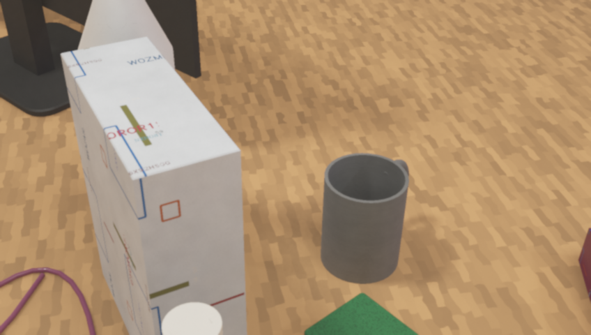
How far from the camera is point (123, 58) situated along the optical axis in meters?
0.498

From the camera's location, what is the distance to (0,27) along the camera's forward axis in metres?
1.042

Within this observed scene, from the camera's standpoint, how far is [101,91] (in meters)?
0.459

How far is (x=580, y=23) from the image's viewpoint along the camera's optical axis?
108.8 cm

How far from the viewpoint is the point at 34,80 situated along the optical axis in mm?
892

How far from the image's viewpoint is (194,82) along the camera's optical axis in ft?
3.008

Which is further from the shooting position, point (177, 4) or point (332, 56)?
point (332, 56)

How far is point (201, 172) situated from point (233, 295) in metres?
0.106

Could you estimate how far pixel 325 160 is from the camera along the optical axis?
77.6cm

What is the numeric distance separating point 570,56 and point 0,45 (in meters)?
0.788

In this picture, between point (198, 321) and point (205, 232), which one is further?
point (205, 232)

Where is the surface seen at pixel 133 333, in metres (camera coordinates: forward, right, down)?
(0.546, -0.125, 0.127)

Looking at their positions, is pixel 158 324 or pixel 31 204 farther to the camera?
pixel 31 204

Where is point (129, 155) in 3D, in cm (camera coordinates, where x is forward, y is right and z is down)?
(40.1, -9.3, -0.7)

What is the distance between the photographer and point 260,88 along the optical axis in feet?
2.968

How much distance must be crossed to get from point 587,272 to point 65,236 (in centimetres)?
47.5

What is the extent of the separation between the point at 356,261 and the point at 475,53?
1.639 feet
